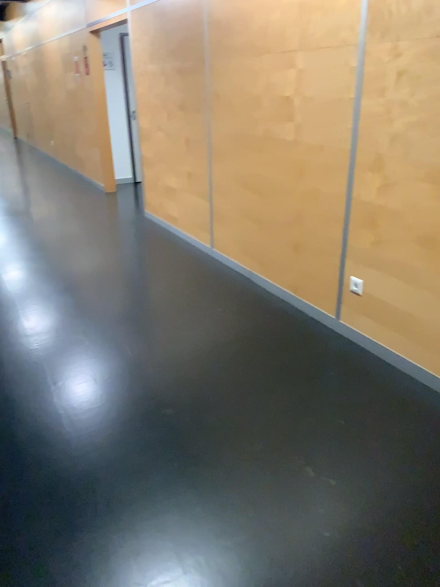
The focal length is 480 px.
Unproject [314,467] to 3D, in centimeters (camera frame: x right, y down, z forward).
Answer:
(38, 71, 192)

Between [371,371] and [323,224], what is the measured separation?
35.2 inches

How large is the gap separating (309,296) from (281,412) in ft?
3.51

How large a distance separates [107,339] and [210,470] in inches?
50.0

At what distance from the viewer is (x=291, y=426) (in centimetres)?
215

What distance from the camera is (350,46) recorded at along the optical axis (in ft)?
7.86

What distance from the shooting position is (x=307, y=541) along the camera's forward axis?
1611 mm

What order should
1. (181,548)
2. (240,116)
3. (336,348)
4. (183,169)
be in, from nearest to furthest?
(181,548) → (336,348) → (240,116) → (183,169)

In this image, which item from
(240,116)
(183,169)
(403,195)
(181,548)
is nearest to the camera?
(181,548)

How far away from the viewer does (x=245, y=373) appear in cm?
255

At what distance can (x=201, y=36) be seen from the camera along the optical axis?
3.63 meters

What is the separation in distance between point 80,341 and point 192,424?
3.47 ft

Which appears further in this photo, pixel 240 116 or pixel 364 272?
pixel 240 116

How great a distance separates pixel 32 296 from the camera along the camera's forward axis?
356 centimetres

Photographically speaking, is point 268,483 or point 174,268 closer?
point 268,483

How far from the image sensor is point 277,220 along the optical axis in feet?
10.7

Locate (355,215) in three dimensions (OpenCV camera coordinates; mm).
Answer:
(733, -385, 2609)

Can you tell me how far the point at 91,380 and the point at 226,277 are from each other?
5.28 ft

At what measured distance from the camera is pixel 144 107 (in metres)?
4.86

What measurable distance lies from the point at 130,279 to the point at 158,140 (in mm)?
1659

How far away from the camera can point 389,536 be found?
5.31 ft

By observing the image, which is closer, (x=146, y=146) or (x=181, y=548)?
(x=181, y=548)

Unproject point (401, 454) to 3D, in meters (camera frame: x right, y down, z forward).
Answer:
(0.74, 0.68, 1.97)
